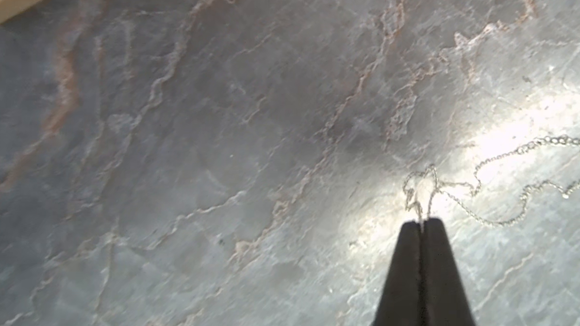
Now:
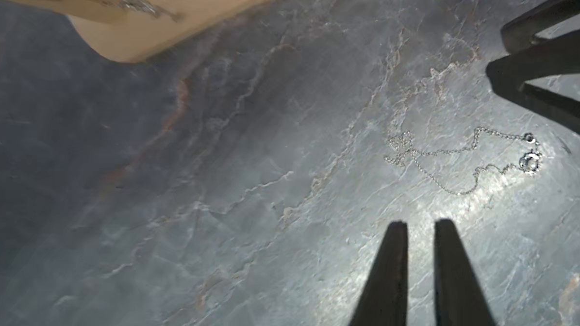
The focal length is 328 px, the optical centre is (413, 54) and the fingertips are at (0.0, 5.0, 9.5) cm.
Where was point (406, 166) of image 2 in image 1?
[417, 185]
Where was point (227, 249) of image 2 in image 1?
[160, 296]
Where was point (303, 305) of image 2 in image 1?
out of view
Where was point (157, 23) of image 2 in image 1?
out of view
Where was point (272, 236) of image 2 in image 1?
[222, 280]
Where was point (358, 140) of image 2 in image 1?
[342, 146]
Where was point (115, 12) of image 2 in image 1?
out of view
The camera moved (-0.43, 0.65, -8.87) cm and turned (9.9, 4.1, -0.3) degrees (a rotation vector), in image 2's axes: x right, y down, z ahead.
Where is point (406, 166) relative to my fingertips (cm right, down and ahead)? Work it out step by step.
Same point in image 1: (417, 185)
Lens distortion: small
Without the rotation = (417, 185) rotated by (-9.9, -4.1, 0.3) degrees = (392, 257)
Parallax in y = 257 - 166 = 91 px
Pixels from centre = 257 - 54 = 203 px
Depth = (focal length * move down - pixels from centre * move ahead) / parallax = (328 * 0.65 - 203 * (-8.87)) / 91 = (213.2 - (-1800.61)) / 91 = 2013.81 / 91 = 22.1 cm
Right of the camera ≈ -0.5 cm
Down from the camera ≈ 7.1 cm
Offset = (right, down, depth) - fingertips = (-0.5, 7.1, 22.1) - (0.0, 5.0, 9.5) = (-0.5, 2.1, 12.6) cm
Would closing now pinch that exact spot? no
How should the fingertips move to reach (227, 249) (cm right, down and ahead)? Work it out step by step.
Same point in image 1: (160, 296)
Lens distortion: small
Without the rotation = (160, 296) rotated by (-9.9, -4.1, 0.3) degrees = (69, 418)
Parallax in y = 418 - 249 = 169 px
Pixels from centre = 418 - 54 = 364 px
Depth = (focal length * move down - pixels from centre * move ahead) / parallax = (328 * 0.65 - 364 * (-8.87)) / 169 = (213.2 - (-3228.68)) / 169 = 3441.88 / 169 = 20.4 cm
Right of the camera ≈ -11.6 cm
Down from the camera ≈ 11.4 cm
Offset = (right, down, depth) - fingertips = (-11.6, 11.4, 20.4) - (0.0, 5.0, 9.5) = (-11.6, 6.4, 10.9) cm
Would closing now pinch that exact spot? no
